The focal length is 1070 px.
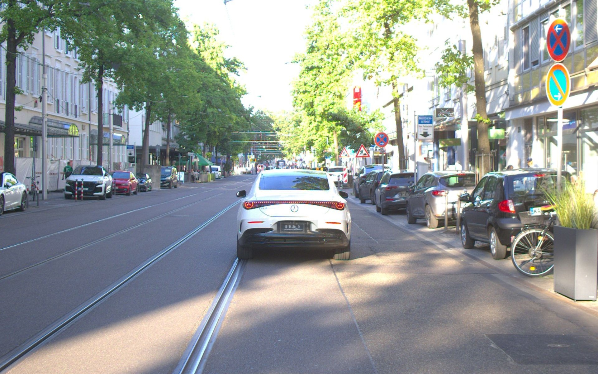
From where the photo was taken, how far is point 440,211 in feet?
87.1

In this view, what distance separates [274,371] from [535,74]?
101 ft

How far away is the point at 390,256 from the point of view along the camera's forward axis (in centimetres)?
1830

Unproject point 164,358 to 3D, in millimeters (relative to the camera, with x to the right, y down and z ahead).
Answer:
(-1037, 1365, 8372)

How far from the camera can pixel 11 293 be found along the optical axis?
1249 centimetres

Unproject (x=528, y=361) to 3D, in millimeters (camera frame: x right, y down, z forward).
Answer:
(1837, 1408, 8482)

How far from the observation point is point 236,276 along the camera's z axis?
48.0ft

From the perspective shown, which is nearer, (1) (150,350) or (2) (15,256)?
(1) (150,350)

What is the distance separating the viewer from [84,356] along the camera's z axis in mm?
8389

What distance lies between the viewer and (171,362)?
26.9ft

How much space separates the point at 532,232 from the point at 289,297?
14.5ft

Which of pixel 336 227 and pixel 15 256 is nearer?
pixel 336 227

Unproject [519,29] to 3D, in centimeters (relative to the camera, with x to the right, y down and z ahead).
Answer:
(810, -555, 3877)

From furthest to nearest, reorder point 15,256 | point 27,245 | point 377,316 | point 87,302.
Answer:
point 27,245 → point 15,256 → point 87,302 → point 377,316

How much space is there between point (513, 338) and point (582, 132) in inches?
890

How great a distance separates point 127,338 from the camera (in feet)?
31.1

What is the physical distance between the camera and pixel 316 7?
1679 inches

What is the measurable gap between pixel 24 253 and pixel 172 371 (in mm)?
11140

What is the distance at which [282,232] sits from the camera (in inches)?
619

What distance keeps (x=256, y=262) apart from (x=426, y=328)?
6.69 m

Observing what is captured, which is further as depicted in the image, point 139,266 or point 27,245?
point 27,245

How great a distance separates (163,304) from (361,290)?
274 cm

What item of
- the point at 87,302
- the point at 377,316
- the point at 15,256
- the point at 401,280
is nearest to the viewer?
the point at 377,316
